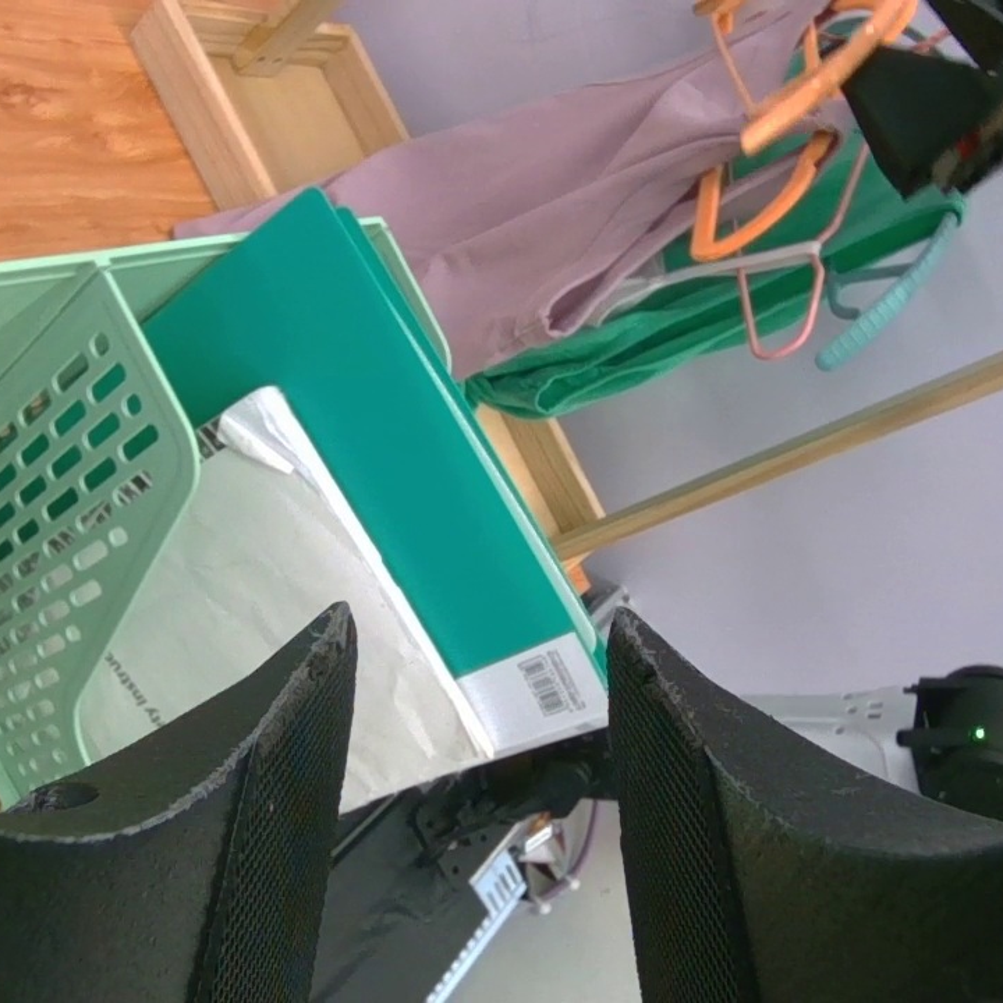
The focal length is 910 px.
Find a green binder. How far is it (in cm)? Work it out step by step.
Pixel: (397, 418)
Opposite edges: (232, 250), (545, 743)
Span in the image = sqrt((545 - 232)**2 + (743 - 250)**2) = 584 px
True span ~ 23.9 cm
Depth = focal length * true span / span in the image = 910 * 23.9 / 584 = 37.2 cm
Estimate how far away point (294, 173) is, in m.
0.818
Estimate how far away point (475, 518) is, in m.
0.362
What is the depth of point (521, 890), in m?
0.728
